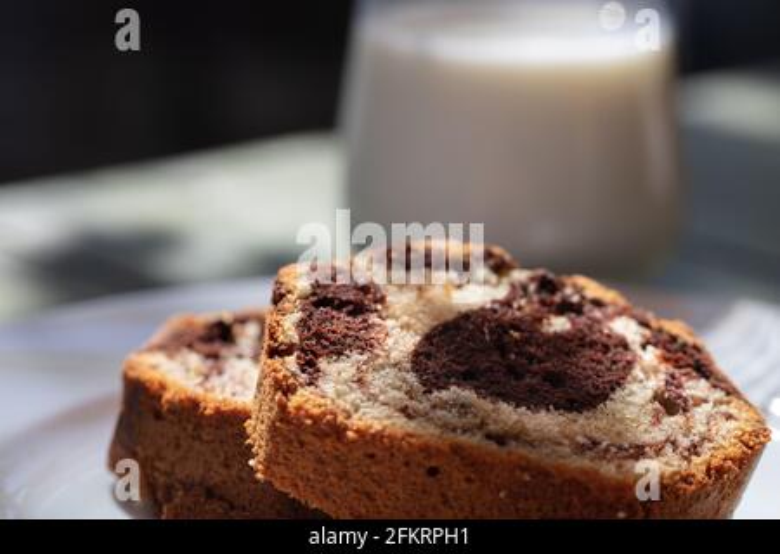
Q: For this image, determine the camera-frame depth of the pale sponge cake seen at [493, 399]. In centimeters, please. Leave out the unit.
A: 35.5
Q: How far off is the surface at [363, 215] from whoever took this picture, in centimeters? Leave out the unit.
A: 52.6
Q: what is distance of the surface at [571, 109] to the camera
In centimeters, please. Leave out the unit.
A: 49.6
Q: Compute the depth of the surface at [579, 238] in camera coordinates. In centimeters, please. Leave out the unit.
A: 50.4
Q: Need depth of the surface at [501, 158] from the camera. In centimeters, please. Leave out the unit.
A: 49.7
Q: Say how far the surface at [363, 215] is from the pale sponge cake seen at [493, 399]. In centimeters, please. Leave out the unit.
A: 17.7
